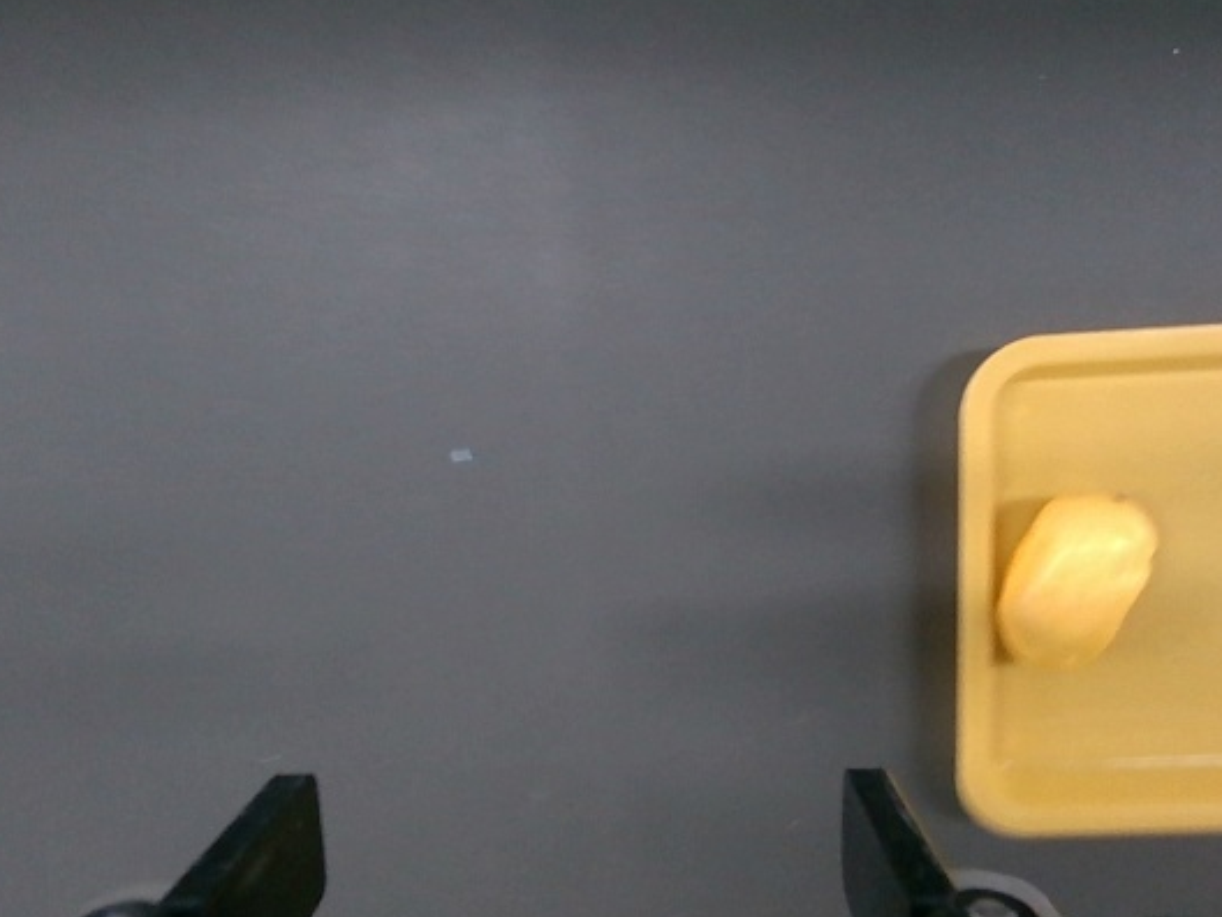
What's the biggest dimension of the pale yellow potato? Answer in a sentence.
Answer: At its longest, the pale yellow potato measures roughly 9.2 cm.
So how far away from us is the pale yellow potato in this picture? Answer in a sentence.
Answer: The pale yellow potato sits 42.0 cm from the camera.
